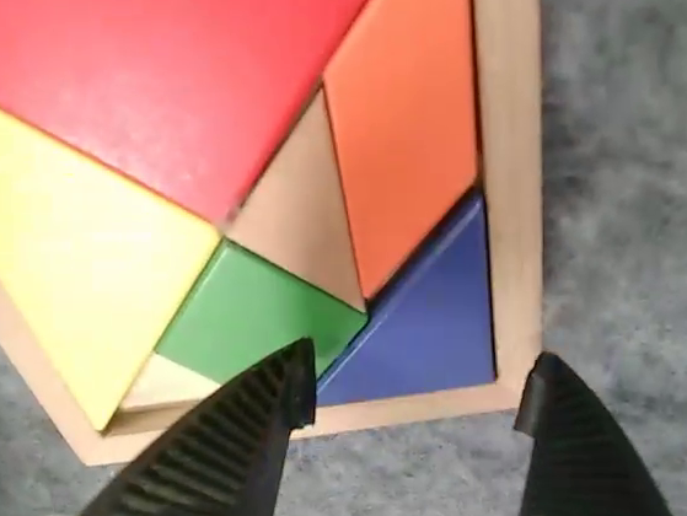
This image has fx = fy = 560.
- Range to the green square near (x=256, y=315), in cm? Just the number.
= 12
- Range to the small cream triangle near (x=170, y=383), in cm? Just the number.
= 14
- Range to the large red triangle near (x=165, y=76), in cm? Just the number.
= 10
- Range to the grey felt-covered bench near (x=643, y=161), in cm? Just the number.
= 11
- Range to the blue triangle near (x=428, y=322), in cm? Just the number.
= 12
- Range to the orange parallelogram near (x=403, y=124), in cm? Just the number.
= 10
